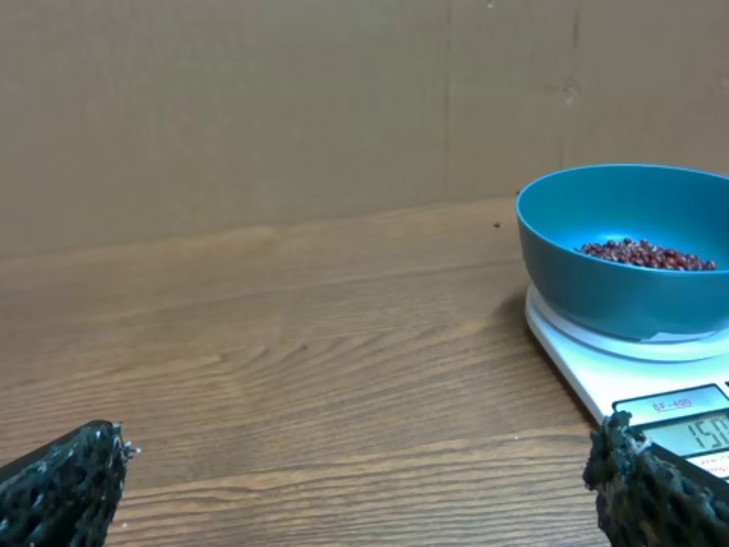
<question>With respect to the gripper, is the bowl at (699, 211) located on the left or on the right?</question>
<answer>Right for the bowl at (699, 211).</answer>
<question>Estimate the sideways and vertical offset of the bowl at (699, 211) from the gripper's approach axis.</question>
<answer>The gripper should go 0.25 m right and 0.05 m down.</answer>
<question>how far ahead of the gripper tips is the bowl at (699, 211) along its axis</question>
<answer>Around 0.28 m to go.</answer>
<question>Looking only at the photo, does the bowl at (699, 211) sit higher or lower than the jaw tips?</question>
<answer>In the photo, the bowl at (699, 211) appears higher than the jaw tips.</answer>
